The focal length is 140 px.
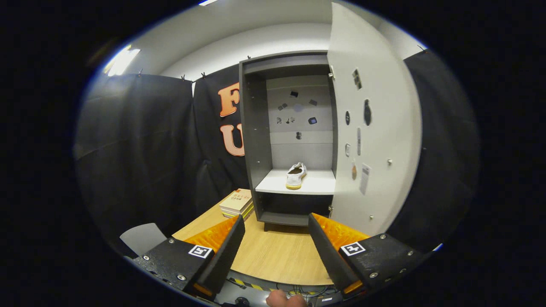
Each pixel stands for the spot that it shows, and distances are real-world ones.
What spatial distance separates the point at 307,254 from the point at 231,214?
514 mm

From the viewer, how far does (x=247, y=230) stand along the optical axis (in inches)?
24.75

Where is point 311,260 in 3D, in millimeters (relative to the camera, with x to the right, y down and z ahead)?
(135, 452, 392)

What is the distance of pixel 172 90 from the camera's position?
850mm

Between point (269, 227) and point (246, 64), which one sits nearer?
point (246, 64)

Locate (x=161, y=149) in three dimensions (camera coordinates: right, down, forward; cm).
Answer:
(-92.0, -9.3, 83.9)

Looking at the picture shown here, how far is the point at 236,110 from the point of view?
1038 millimetres

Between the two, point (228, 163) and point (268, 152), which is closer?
point (268, 152)

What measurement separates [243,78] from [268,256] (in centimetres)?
84.2

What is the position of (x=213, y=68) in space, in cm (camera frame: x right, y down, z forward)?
(-62.5, -102.0, 98.2)

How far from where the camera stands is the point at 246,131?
1.691ft

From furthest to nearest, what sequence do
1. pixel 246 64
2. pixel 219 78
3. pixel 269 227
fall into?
1. pixel 219 78
2. pixel 269 227
3. pixel 246 64

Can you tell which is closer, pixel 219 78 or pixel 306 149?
pixel 306 149

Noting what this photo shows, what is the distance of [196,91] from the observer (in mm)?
1046

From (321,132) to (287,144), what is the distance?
0.188 m

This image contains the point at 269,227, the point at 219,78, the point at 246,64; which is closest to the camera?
the point at 246,64

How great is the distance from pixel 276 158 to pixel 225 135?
609mm

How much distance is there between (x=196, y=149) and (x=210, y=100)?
52.4 cm

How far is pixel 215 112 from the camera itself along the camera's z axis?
3.581 ft

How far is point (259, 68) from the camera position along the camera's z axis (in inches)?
17.87

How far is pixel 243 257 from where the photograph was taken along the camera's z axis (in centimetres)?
43.7

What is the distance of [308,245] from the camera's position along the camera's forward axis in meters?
0.481

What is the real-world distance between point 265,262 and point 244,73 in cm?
88.9
